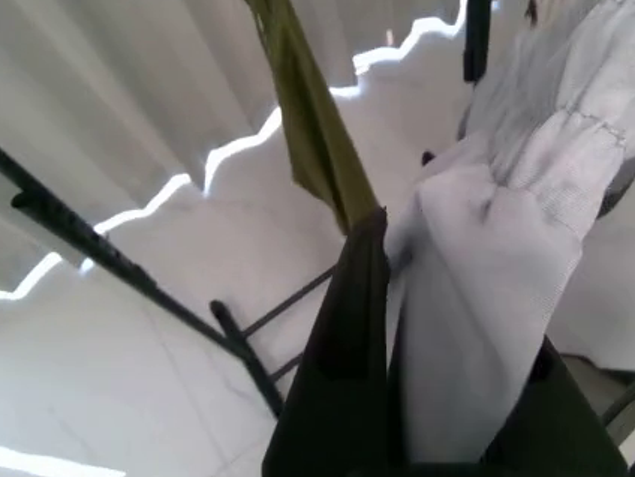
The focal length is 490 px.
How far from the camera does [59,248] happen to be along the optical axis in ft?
4.770

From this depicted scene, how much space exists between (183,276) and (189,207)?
23.5cm

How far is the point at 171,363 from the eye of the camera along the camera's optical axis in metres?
1.304

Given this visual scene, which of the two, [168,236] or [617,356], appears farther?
[168,236]

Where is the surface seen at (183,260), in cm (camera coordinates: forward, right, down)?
(145.3, -38.1, 6.4)

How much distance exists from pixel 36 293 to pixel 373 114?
3.764 feet

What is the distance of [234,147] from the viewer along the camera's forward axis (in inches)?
62.72

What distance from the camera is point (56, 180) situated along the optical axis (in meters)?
1.374

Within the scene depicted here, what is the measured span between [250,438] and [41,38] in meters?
1.012

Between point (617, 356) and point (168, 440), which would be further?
point (168, 440)

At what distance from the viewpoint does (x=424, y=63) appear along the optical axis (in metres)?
1.646

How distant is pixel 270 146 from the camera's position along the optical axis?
5.188 ft

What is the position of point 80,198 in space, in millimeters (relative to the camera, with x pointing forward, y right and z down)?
(1451, -664, -112)

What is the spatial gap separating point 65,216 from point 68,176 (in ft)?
2.695

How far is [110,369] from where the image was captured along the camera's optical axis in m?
1.334

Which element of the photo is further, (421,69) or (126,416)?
(421,69)

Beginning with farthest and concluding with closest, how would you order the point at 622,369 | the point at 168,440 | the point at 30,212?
the point at 168,440 > the point at 622,369 > the point at 30,212

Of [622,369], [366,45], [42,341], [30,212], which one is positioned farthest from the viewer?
[366,45]

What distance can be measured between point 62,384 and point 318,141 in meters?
1.019

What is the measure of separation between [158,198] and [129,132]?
0.248m

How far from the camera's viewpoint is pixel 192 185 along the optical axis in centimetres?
155.8

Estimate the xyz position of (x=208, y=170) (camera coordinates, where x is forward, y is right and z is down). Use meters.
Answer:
(1.569, -0.333, -0.212)

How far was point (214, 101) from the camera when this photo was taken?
1.452 meters
